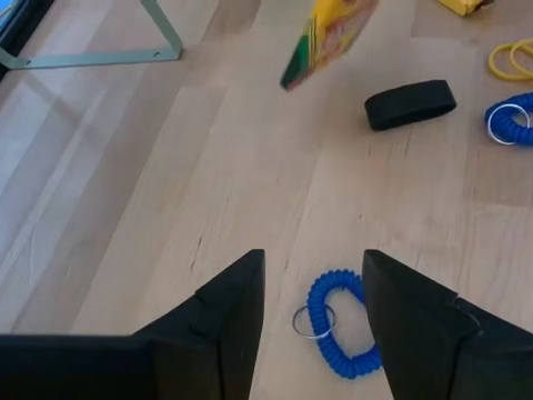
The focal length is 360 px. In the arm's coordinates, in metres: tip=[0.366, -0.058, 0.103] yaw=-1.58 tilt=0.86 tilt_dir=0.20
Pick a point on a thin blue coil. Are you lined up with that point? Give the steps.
Thin blue coil: pixel (359, 366)
Going straight down, the gripper lands at: (342, 324)
Offset right in the image ≈ 0.007 m
Offset up in the image ≈ -0.023 m
Image right, in the arm's axes = (cos(yaw), sin(yaw)) = (cos(-1.58), sin(-1.58)) = (-0.009, -1.000)
Image up, in the arm's axes = (-sin(yaw), cos(yaw)) = (1.000, -0.009)
Move = offset right × image right + offset up × image up = 0.007 × (-0.009, -1.000) + (-0.023) × (1.000, -0.009) = (-0.023, -0.007) m
New position = tip + move = (0.366, -0.058) + (-0.023, -0.007) = (0.343, -0.065) m
Distance to move = √((-0.023)² + (-0.007)²) = 0.024 m
Lined up (within 0.02 m)? 0.024 ≥ 0.02, so no
